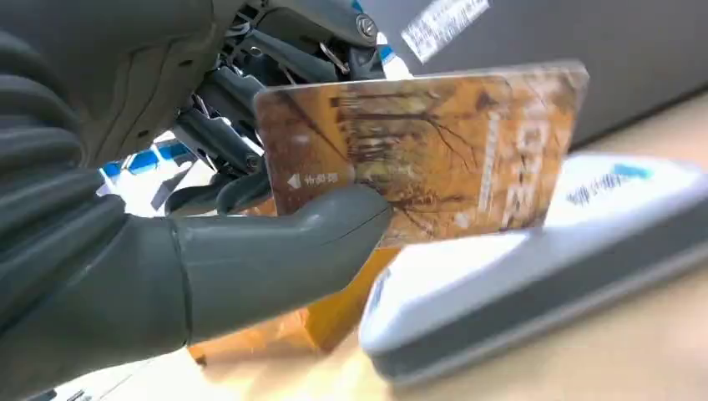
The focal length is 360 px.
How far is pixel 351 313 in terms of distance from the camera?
0.776ft

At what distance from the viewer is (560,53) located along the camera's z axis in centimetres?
25.0

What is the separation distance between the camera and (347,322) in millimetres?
230

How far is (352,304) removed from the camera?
240mm
